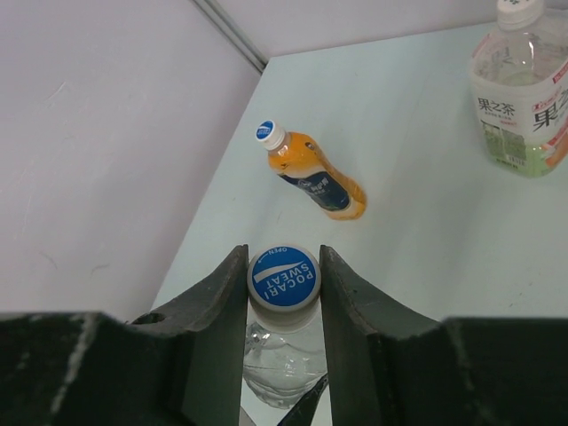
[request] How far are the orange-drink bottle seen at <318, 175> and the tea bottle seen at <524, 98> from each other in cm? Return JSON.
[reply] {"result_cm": 22.4}
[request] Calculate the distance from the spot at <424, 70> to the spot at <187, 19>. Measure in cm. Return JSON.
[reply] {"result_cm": 51.2}
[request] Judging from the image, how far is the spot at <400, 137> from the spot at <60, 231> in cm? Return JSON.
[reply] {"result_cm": 63.8}
